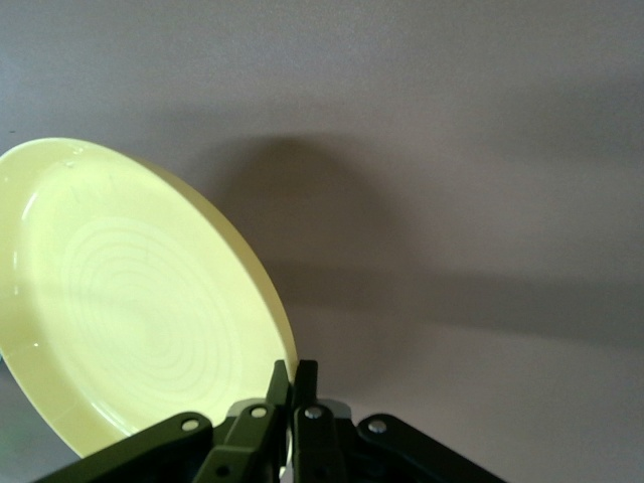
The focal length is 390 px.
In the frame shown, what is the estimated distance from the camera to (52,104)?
0.266 meters

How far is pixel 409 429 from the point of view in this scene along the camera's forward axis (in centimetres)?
10.9

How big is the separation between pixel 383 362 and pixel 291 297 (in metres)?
0.074

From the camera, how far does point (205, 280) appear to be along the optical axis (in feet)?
0.506

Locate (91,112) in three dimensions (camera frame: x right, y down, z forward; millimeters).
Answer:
(-156, -88, 258)

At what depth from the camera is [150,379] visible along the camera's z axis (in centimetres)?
19.2

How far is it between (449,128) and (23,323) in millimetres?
241

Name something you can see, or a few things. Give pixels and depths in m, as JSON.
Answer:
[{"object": "yellow plate", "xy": [131, 302], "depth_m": 0.176}]

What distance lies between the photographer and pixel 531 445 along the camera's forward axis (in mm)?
241

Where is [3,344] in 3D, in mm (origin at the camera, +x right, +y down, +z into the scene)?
(-166, 53, 200)

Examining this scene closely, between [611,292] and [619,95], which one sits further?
[611,292]

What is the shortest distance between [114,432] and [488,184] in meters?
0.237

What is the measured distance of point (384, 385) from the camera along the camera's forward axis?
0.262 m

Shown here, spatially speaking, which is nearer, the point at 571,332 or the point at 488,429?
the point at 571,332

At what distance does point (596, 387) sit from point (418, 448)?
0.172 meters

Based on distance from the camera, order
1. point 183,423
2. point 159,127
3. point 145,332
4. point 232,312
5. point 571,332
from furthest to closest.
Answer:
point 159,127, point 571,332, point 145,332, point 232,312, point 183,423

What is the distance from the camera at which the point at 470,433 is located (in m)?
0.253

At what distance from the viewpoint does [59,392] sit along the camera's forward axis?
0.686ft
